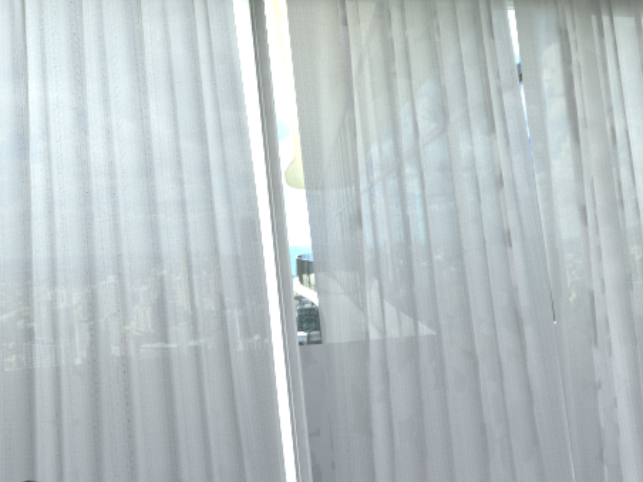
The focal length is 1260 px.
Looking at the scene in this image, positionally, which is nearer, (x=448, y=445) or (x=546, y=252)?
(x=448, y=445)

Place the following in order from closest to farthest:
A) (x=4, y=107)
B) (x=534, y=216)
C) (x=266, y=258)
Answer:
(x=4, y=107) → (x=266, y=258) → (x=534, y=216)

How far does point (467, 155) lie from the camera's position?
5166 mm

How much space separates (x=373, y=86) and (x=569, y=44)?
3.25 feet

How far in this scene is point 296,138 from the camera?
198 inches

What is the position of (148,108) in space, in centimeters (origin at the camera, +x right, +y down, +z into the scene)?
(-62, -48, 448)

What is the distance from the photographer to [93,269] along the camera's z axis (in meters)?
4.29

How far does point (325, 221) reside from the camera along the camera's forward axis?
4772 mm

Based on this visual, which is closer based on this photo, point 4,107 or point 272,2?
point 4,107

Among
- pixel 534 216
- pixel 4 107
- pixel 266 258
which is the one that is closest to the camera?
pixel 4 107

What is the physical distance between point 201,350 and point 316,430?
66cm

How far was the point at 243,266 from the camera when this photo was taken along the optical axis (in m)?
4.65

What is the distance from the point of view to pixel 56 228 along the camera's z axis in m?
4.30

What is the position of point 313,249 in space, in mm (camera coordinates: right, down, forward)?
(-32, 31, 4738)

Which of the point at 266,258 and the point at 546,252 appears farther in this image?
the point at 546,252

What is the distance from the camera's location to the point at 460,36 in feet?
17.3

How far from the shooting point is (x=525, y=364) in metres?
5.12

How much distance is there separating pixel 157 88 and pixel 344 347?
47.3 inches

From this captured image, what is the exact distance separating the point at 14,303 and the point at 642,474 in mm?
2753

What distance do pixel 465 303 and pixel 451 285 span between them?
3.7 inches

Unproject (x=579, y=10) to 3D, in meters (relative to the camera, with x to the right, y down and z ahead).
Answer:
(1.13, -1.02, 5.63)

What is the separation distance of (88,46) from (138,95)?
0.85 ft

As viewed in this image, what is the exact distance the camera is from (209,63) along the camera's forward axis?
183 inches
